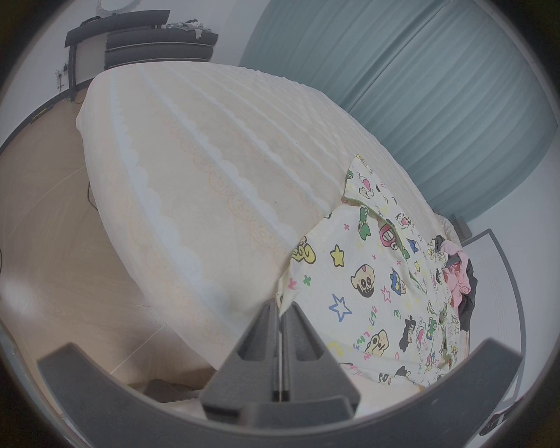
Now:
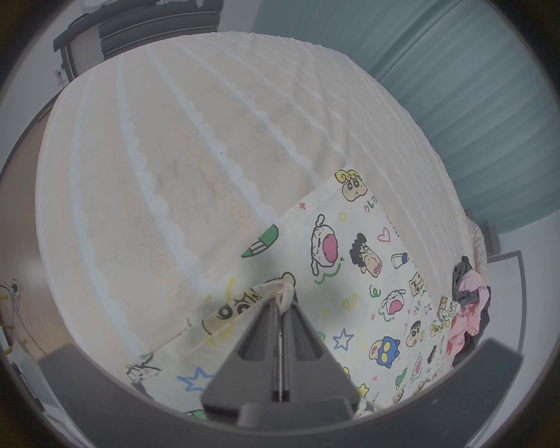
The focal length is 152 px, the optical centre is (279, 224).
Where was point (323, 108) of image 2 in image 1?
[328, 131]
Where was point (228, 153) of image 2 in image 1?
[299, 144]
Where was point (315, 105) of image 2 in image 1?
[323, 129]
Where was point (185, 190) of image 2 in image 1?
[288, 155]
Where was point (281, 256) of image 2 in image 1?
[342, 195]
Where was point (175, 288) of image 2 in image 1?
[303, 199]
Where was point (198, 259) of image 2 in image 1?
[309, 187]
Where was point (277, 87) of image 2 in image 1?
[301, 116]
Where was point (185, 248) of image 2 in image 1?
[301, 180]
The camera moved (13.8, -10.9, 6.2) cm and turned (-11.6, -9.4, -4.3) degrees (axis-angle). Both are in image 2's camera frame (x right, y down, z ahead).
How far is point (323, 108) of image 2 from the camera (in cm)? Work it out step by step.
In image 1: (328, 131)
Lens distortion: too large to triangulate
Estimated depth: about 23.0 cm
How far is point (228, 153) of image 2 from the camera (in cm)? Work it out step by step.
In image 1: (299, 144)
Lens distortion: too large to triangulate
Estimated depth: about 14.3 cm
